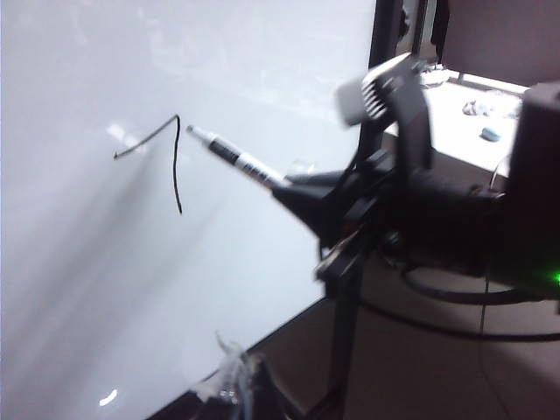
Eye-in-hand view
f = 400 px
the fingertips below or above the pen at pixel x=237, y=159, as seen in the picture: below
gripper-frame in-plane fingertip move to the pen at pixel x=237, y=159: left by 3 cm, down by 4 cm
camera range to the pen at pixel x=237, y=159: 32 cm
